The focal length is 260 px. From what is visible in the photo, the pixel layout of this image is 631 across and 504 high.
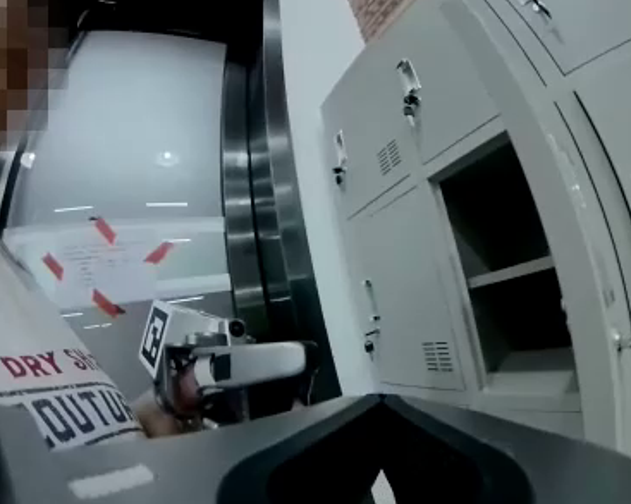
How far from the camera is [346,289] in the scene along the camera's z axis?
2.383 ft

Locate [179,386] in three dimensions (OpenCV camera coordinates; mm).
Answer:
(-125, 113, 214)

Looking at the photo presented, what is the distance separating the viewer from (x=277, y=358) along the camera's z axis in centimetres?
18.3

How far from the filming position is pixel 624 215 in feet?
0.558

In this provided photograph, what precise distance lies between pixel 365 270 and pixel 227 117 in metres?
0.794

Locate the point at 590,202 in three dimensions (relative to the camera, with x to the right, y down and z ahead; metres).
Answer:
(0.341, -0.074, 0.210)

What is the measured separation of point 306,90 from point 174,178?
0.548 metres

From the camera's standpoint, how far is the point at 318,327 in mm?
652

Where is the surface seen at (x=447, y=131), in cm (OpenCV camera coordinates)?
(23.3, -23.2, 41.9)

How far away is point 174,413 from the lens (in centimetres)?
22.4

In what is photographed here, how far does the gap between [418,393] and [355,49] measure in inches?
60.09

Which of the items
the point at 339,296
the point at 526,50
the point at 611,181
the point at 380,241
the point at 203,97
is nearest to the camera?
the point at 611,181

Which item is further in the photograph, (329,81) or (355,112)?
(329,81)

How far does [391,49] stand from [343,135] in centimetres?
26.7

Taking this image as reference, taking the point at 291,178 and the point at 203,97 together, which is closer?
the point at 291,178

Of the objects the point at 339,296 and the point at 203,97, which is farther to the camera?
the point at 203,97

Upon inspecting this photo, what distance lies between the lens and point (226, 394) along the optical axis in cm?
21.6

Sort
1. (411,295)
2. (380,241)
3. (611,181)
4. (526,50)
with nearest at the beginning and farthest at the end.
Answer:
(611,181) → (526,50) → (411,295) → (380,241)

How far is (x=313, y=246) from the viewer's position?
72.9 centimetres

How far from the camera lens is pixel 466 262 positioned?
42.6 cm

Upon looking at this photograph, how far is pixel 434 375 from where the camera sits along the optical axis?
1.515ft

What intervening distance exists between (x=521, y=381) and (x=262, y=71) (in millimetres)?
1160

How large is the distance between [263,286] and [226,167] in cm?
43.0
